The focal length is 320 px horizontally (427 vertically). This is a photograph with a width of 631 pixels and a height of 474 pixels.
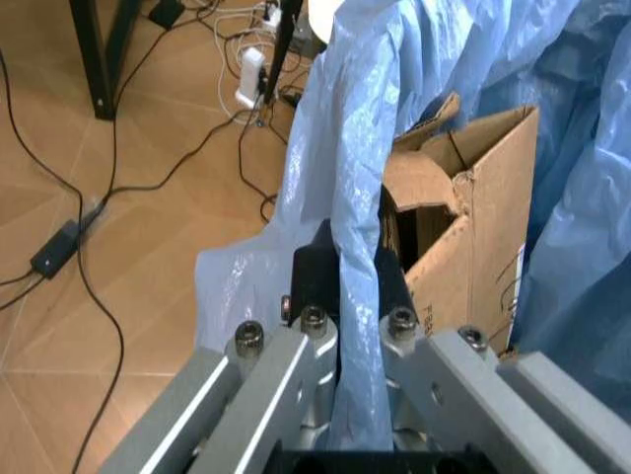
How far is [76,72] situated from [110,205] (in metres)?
0.48

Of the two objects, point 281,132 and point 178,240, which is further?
point 281,132

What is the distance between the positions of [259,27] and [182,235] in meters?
1.00

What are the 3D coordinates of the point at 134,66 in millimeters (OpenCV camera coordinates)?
(-710, -509, 1242)

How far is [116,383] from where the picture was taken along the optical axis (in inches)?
31.01

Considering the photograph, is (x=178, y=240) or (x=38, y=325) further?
(x=178, y=240)

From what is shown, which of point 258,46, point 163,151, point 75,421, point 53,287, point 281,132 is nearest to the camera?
point 75,421

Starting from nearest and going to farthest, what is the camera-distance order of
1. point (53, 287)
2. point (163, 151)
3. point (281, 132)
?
point (53, 287)
point (163, 151)
point (281, 132)

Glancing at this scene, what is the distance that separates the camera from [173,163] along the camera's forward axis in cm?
110.6

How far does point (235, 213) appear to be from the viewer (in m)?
1.09

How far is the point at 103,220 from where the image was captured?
37.32 inches

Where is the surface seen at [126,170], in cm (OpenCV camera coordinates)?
(-62.0, -17.1, 104.1)

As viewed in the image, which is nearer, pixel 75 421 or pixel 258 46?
pixel 75 421

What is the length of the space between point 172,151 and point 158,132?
0.08 meters

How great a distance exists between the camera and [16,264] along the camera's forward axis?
83.3 cm

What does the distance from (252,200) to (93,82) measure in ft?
1.86

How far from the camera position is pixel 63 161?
0.99 m

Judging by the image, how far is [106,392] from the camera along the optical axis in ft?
2.54

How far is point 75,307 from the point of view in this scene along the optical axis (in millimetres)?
831

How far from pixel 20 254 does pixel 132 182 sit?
0.32 meters

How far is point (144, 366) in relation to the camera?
821 mm

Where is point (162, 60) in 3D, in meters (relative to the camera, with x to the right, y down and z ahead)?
(-0.629, -0.550, 1.299)

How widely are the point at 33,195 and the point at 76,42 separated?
1.816 ft
